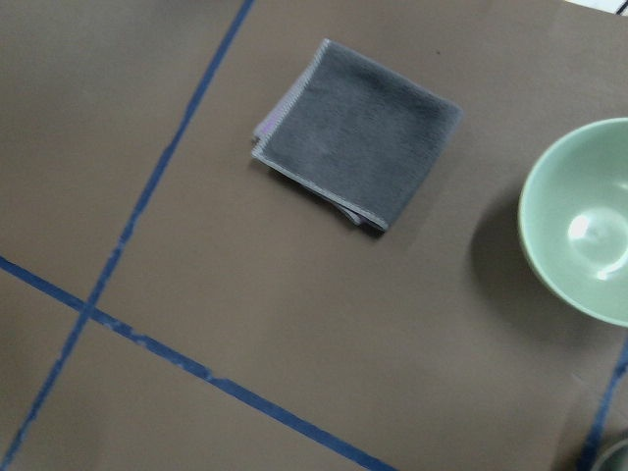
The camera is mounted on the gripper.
<question>How far away from the viewer does point (355, 265) sit? I need it in millimeters.</question>
<answer>359 millimeters</answer>
<question>How far does the camera sit from point (287, 275)? I need it in millimeters.</question>
<answer>367 millimeters</answer>
<question>is the camera less than 700 millimeters away from point (217, 219)
Write 1 for yes and 0 for no.</question>
<answer>1</answer>
